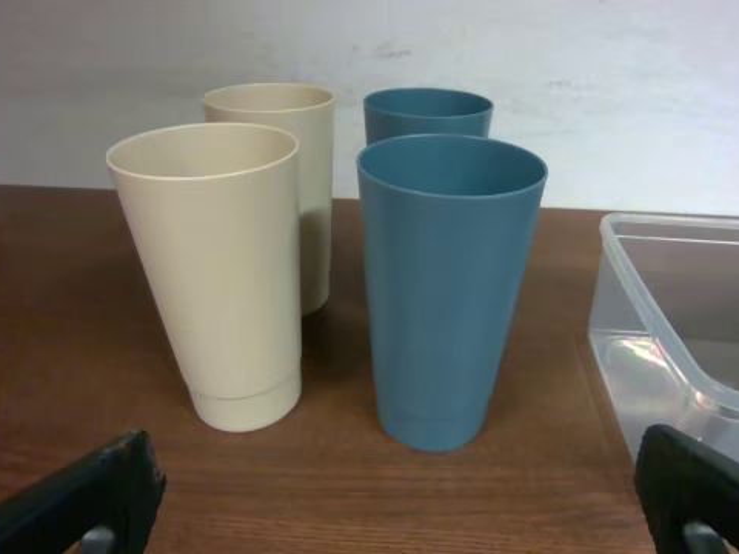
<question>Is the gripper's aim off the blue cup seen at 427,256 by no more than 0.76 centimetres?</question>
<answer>No.</answer>
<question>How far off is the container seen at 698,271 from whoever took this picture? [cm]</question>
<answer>36.4 centimetres.</answer>
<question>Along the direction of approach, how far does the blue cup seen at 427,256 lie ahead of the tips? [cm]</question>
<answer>12.9 centimetres.</answer>
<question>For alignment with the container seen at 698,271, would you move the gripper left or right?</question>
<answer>Right.</answer>
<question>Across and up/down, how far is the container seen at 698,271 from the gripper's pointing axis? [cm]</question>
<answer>Right by 21.6 centimetres, then down by 8.4 centimetres.</answer>
